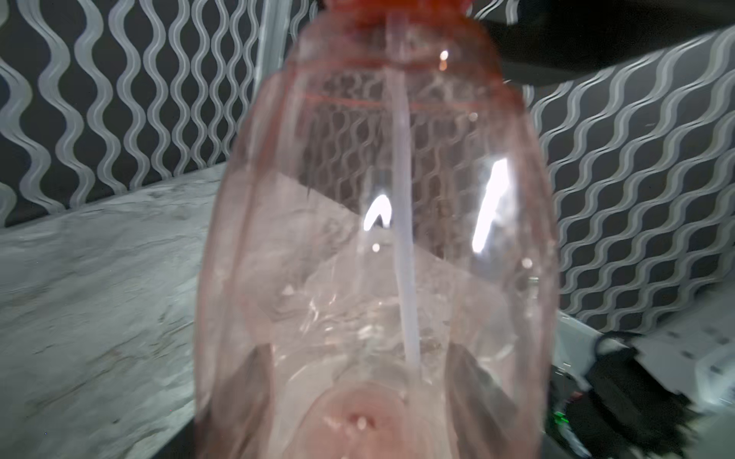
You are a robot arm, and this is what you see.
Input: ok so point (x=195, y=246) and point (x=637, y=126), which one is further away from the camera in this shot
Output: point (x=637, y=126)
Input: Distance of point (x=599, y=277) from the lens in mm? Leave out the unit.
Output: 558
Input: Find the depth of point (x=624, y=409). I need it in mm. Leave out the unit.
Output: 297
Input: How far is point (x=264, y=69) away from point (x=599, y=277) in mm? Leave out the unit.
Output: 858
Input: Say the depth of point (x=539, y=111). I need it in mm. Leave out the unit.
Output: 470
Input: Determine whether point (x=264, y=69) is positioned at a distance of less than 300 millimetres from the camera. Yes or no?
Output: no
